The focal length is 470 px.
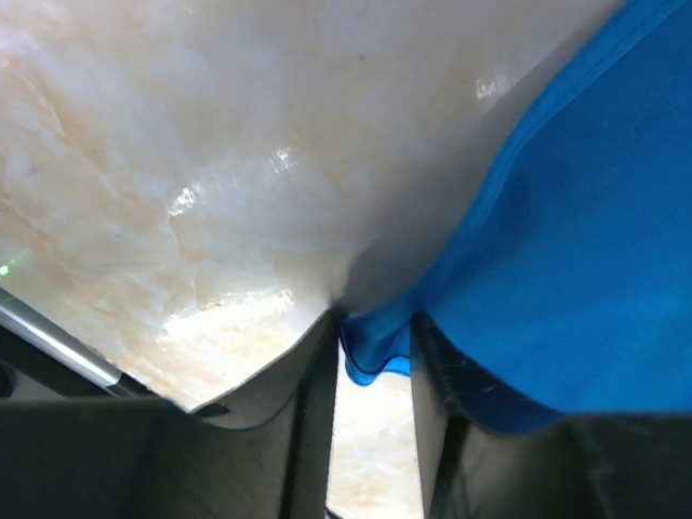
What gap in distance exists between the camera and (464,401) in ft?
0.250

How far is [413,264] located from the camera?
0.429 ft

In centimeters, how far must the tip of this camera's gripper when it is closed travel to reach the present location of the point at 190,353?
7.0

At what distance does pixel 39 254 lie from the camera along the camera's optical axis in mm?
138

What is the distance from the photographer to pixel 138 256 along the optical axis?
0.136m

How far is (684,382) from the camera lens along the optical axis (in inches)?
6.20

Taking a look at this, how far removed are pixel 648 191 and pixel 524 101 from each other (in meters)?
0.041

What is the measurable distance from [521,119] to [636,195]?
0.037 m

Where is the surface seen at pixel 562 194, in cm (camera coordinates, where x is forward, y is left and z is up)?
(10.9, -5.2, 1.6)

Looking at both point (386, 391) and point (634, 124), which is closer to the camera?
point (634, 124)

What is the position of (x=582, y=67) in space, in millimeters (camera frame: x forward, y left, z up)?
(87, -46, 37)

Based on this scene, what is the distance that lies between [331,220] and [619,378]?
0.123 metres

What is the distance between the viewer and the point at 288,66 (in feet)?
0.305

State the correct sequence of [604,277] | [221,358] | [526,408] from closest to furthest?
[526,408] < [604,277] < [221,358]

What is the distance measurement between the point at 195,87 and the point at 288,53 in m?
0.021

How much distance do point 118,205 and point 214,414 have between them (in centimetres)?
7.5

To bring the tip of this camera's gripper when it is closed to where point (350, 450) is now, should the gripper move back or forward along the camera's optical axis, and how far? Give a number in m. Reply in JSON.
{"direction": "forward", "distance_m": 0.077}

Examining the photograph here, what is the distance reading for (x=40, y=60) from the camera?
3.79 inches

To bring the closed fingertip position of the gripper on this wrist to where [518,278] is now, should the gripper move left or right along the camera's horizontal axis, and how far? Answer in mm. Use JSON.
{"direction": "right", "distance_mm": 40}

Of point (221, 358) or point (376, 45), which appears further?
point (221, 358)

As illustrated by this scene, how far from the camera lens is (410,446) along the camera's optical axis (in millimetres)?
220

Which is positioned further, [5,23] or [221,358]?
[221,358]

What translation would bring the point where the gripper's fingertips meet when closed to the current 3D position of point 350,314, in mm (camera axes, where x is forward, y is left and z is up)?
(0, 7, 2)

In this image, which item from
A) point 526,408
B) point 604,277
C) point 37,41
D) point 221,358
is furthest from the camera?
point 221,358

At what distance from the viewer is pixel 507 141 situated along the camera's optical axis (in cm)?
10.1

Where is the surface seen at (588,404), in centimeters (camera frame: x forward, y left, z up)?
(17.5, -9.5, -5.7)

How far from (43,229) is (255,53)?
82 mm
